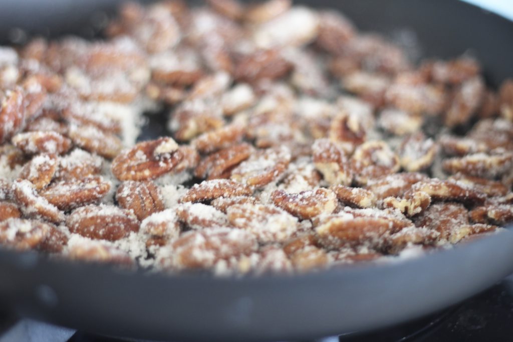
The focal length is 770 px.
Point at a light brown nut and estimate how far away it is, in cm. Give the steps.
Position in the image: (209, 248)
Edge pixels: (162, 259), (254, 238)
Span in pixels = √((254 - 162)² + (259 - 238)²) = 94 px
Physical span ≈ 3.2 cm
Distance = focal length × physical span / span in pixels = 770 × 3.2 / 94 = 26.2 cm
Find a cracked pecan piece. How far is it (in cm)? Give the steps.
Position in the image: (102, 222)
Edge pixels: (66, 220), (138, 225)
Span in pixels = √((138 - 66)² + (225 - 220)²) = 72 px
Physical span ≈ 2.7 cm
Distance = focal length × physical span / span in pixels = 770 × 2.7 / 72 = 28.9 cm
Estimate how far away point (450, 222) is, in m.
0.292
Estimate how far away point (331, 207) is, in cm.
28.9
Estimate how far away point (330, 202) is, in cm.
28.9
